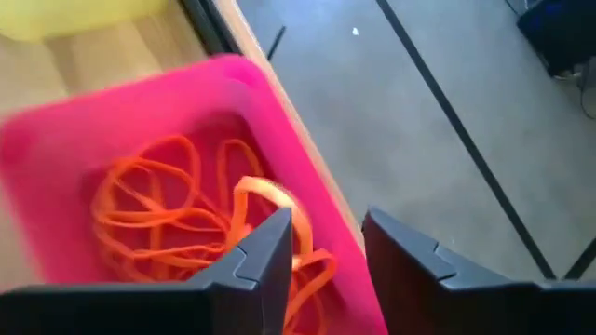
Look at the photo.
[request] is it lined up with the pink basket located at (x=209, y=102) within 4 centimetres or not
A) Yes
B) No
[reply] B)
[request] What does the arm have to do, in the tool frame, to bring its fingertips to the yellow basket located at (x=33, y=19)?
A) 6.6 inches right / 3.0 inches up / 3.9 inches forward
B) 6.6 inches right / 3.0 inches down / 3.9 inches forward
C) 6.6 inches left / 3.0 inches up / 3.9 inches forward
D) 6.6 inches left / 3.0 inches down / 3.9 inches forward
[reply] C)
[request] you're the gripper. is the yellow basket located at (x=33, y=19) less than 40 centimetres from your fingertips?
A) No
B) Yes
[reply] B)
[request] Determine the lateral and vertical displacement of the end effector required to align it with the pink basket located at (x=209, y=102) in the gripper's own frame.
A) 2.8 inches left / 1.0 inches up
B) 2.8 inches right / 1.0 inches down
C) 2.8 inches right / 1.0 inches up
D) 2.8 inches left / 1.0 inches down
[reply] A)
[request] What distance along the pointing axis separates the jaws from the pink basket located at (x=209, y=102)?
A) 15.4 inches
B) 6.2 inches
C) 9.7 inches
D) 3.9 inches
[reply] D)
